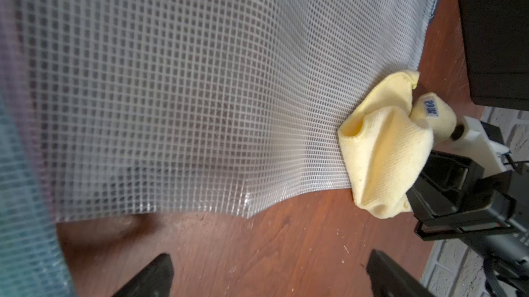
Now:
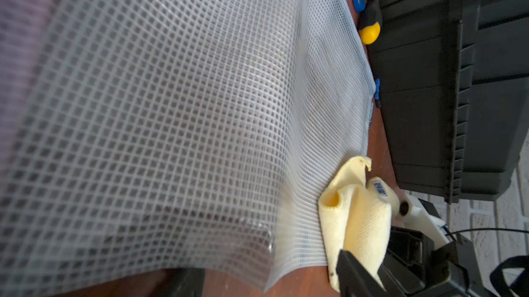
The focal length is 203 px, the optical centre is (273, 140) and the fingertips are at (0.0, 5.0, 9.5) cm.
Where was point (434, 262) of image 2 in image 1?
[477, 190]
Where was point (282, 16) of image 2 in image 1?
out of view
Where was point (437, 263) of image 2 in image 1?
[479, 190]
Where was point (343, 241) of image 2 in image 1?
[368, 167]
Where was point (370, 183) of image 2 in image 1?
[419, 101]
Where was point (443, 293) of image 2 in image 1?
[477, 219]
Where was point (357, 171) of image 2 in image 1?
[399, 89]
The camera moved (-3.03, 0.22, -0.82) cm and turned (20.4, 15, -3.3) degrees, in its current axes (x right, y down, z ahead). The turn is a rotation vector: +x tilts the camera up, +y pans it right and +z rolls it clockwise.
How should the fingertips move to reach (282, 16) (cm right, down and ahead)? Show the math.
Match in image 1: out of view, so can't triangulate
Depth ≈ 11.2 cm
Right of the camera ≈ 0.5 cm
Down from the camera ≈ -6.5 cm
Offset = (right, down, depth) - fingertips = (0.5, -6.5, 11.2) - (0.0, 5.0, 9.5) = (0.5, -11.5, 1.7) cm
Between the fingers? no
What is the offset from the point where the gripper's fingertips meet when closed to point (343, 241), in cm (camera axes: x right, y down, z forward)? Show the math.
Match in image 1: (368, 167)
Lens distortion: small
Corrected for the turn = (368, 167) rotated by (-20.4, -15, 3.3) degrees = (312, 246)
Parallax in x = 312 - 343 = -31 px
Pixels from centre = 312 - 273 = 39 px
Depth = (focal length · move right - pixels from centre · move ahead) / parallax = (203 · (-3.03) - 39 · (-0.82)) / (-31) = (-615.09 - (-31.98)) / (-31) = -583.11 / (-31) = 18.8 cm
Right of the camera ≈ 6.5 cm
Down from the camera ≈ 8.7 cm
Offset = (right, down, depth) - fingertips = (6.5, 8.7, 18.8) - (0.0, 5.0, 9.5) = (6.5, 3.7, 9.3) cm
Between the fingers? no
